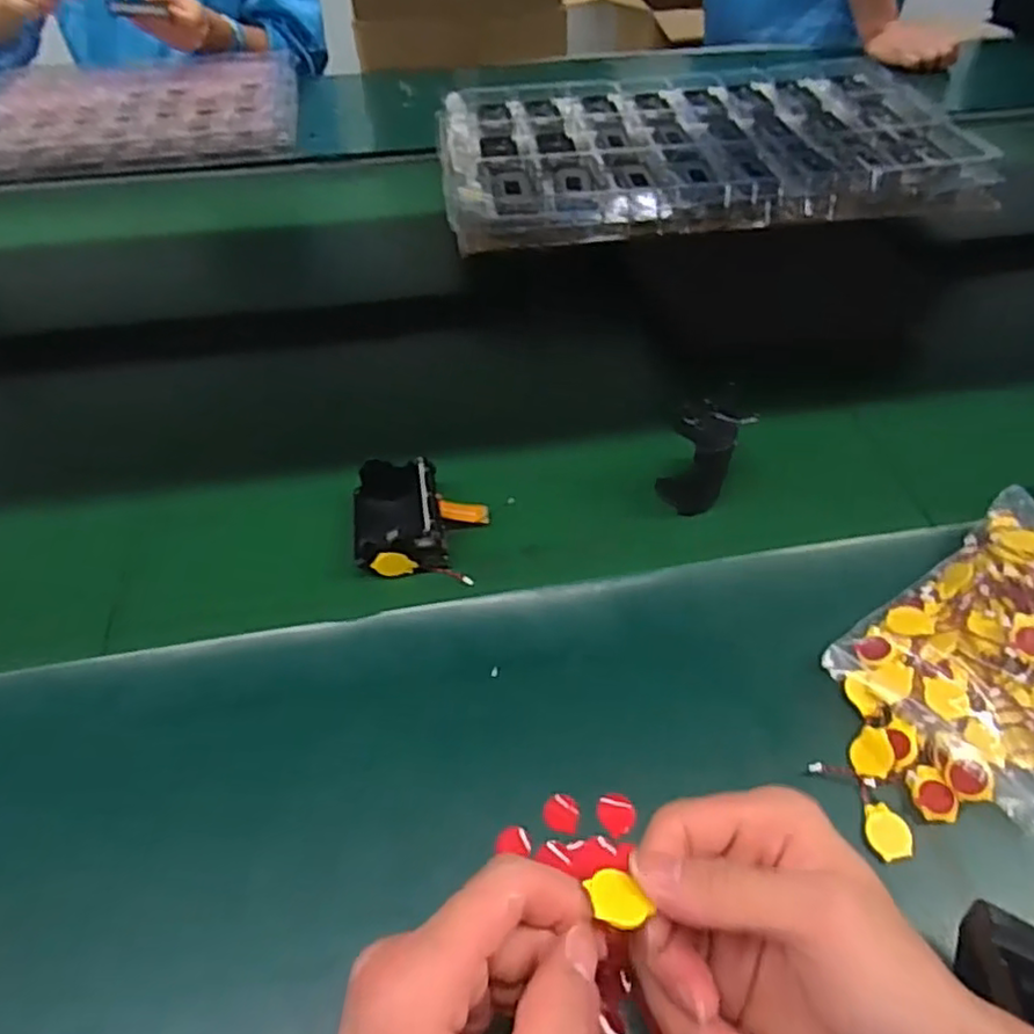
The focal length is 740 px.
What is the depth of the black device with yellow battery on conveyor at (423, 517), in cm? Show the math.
Edge pixels: (352, 520), (489, 520)
Actual span ≈ 8.4 cm
Span in pixels = 489 − 352 = 137 px
Depth = focal length × actual span / span in pixels = 740 × 8.4 / 137 = 45.4 cm
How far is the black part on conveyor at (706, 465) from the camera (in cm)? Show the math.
Edge pixels: (728, 408), (676, 512)
Actual span ≈ 7.4 cm
Span in pixels = √((728 − 676)² + (512 − 408)²) = 116 px
Depth = focal length × actual span / span in pixels = 740 × 7.4 / 116 = 47.2 cm
